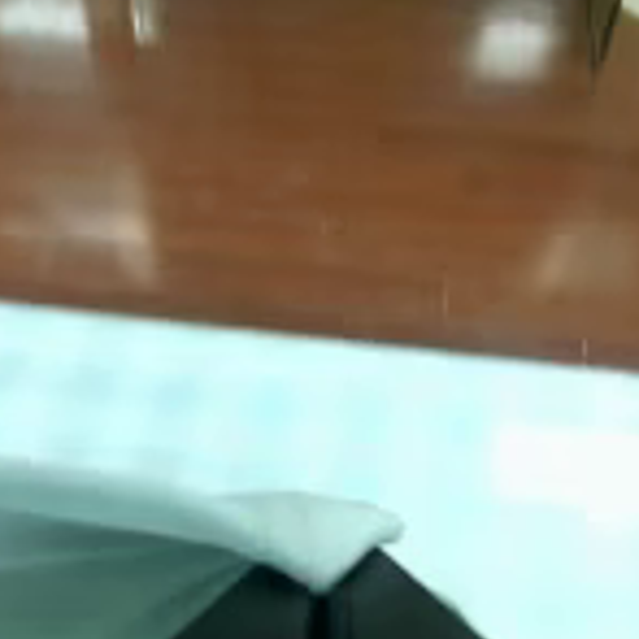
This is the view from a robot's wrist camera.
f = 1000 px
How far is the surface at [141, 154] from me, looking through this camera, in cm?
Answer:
I'd say 102.6 centimeters.
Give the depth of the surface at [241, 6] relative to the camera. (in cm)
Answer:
That's 121.9 centimeters.
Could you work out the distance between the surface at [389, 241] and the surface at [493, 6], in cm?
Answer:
About 44.1 centimeters, straight-line.
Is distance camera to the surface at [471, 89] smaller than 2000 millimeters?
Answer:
Yes
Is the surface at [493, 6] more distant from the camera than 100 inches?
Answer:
No
